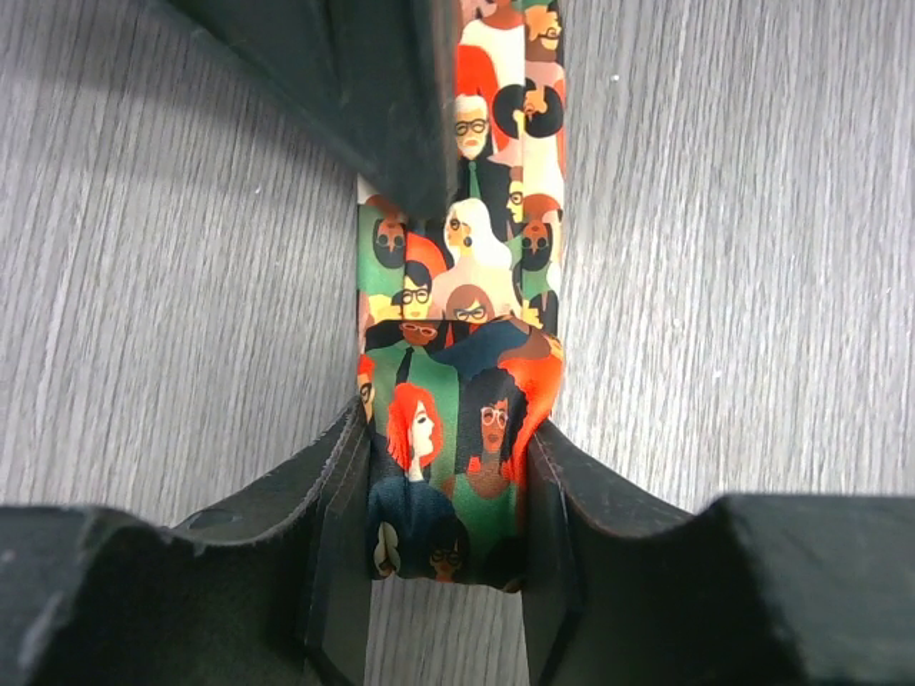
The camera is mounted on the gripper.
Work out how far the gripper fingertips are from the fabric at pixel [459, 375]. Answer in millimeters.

Looks like 33 millimeters.

